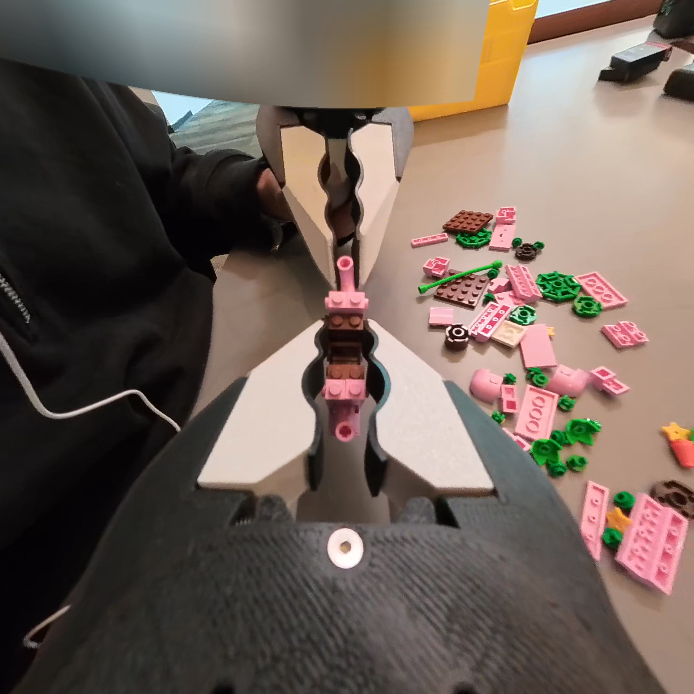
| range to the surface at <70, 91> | 19 cm |
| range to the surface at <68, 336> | 18 cm |
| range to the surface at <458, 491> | 6 cm |
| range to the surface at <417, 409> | 8 cm |
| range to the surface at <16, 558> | 13 cm |
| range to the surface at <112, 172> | 22 cm |
